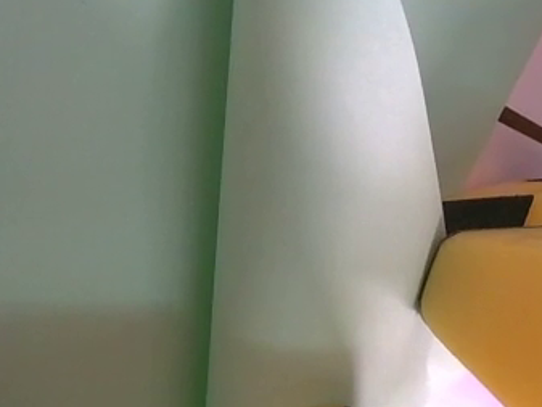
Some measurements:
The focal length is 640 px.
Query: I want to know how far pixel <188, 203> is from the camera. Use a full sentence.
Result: Seen from the camera, pixel <188, 203> lies at a depth of 0.083m.
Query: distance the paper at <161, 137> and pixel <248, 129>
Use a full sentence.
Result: The real-world distance between the paper at <161, 137> and pixel <248, 129> is approximately 0.011m.
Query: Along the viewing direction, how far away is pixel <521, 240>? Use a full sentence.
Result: From the lens, pixel <521, 240> is about 0.089m away.
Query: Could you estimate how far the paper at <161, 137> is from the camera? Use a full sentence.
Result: The depth of the paper at <161, 137> is 0.078m.
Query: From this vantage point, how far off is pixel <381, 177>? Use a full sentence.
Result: Pixel <381, 177> appears at a camera distance of 0.094m.
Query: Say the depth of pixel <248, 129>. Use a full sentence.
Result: Pixel <248, 129> is at a depth of 0.083m.
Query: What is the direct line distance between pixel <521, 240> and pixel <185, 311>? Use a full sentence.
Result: The direct distance between pixel <521, 240> and pixel <185, 311> works out to 0.049m.
